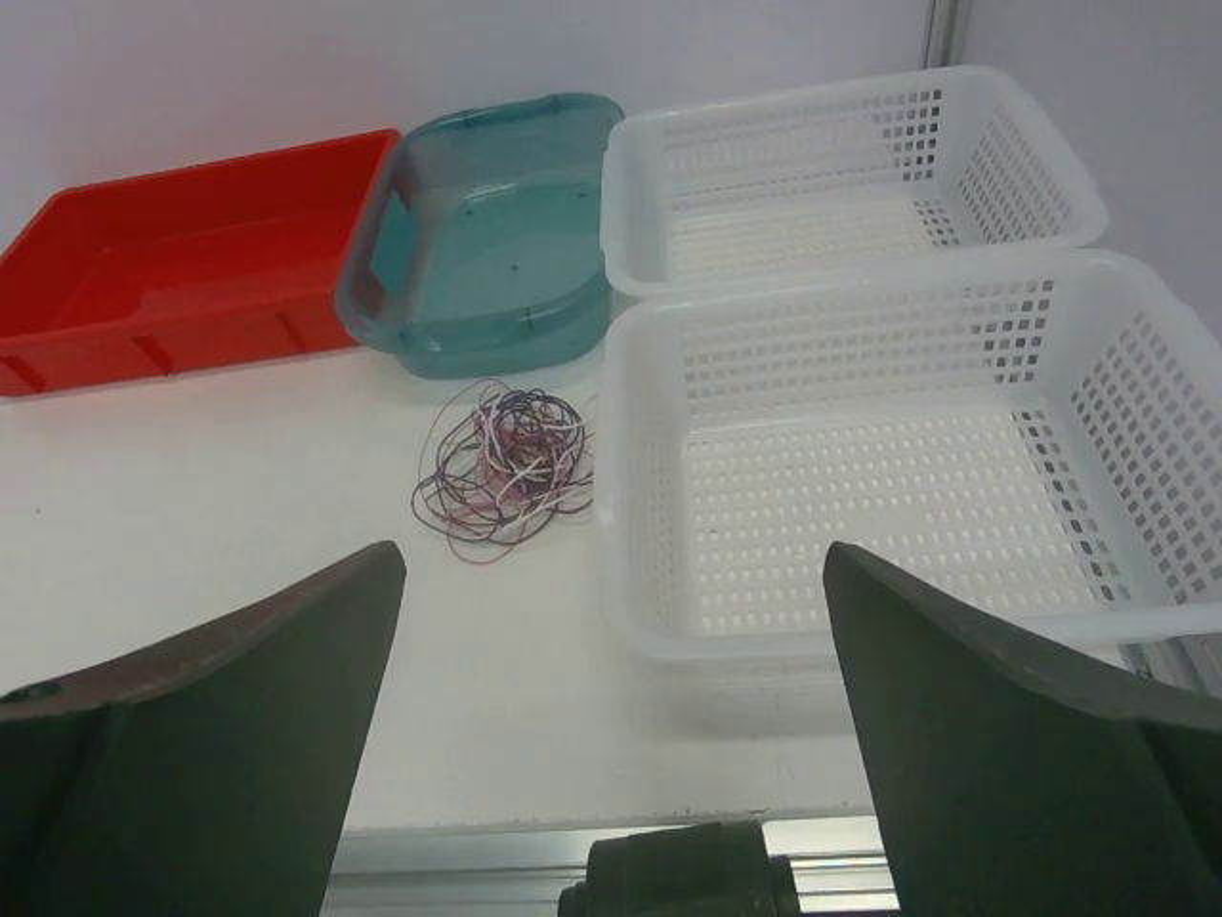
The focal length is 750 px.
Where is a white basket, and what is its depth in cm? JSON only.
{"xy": [930, 161], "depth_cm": 70.6}
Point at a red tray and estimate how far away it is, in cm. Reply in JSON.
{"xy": [201, 266], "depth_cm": 86.0}
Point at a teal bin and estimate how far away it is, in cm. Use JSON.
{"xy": [472, 276], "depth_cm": 75.3}
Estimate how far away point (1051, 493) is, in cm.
49.2
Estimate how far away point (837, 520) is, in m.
0.503
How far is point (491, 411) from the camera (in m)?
0.610
